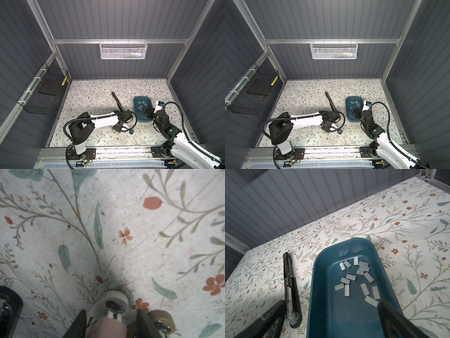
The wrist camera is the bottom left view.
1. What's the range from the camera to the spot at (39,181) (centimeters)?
Roughly 7.2cm
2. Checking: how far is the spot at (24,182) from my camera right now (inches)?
Roughly 2.9in
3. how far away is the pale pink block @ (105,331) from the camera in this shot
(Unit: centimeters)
Roughly 7.2cm
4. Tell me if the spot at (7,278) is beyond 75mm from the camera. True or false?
True
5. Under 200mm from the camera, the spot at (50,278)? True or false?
True
